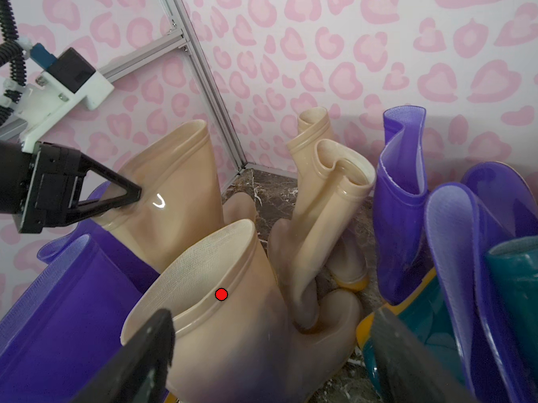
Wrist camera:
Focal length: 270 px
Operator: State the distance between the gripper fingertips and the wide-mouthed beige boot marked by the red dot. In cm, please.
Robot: 14.6 cm
